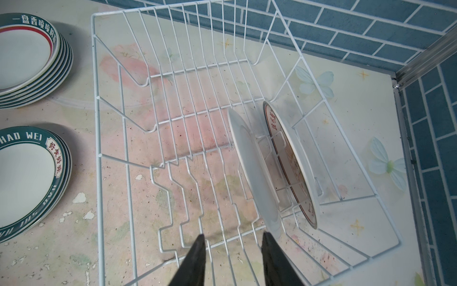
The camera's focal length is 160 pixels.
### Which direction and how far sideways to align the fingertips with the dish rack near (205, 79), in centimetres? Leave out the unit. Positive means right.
-6.0

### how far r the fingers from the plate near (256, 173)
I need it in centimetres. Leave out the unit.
8.1

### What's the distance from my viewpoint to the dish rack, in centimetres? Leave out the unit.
38.9

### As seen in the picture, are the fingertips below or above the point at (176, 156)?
below

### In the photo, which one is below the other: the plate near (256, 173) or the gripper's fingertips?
the gripper's fingertips

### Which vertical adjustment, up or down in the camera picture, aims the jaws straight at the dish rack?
up

